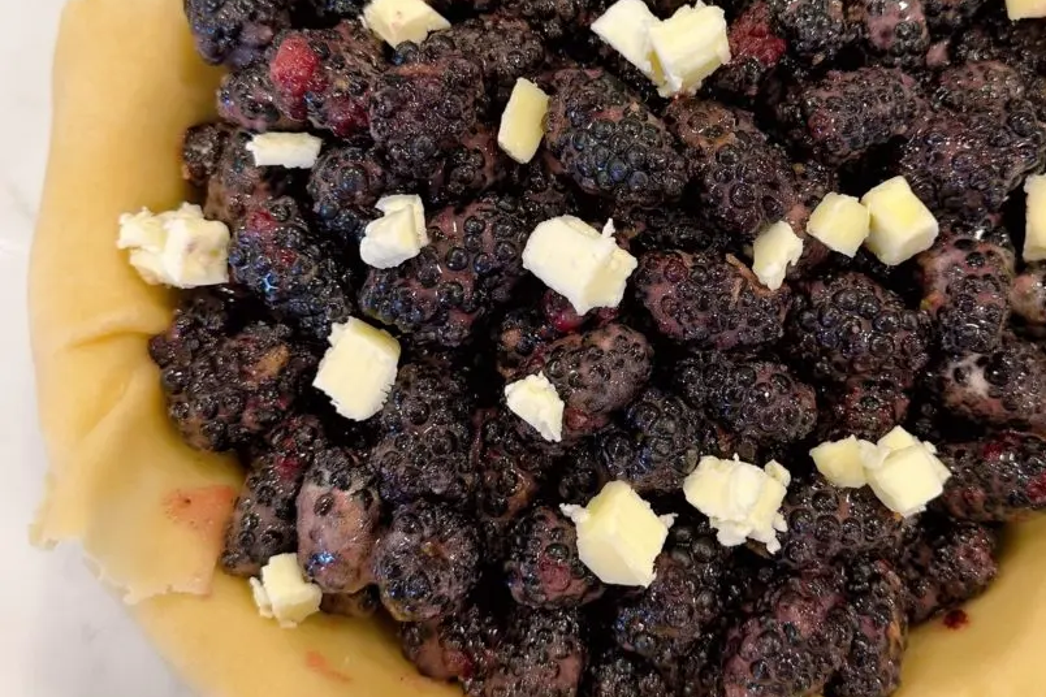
the small cube of butter seen at x=578, y=263 measured width: 1.6 centimeters
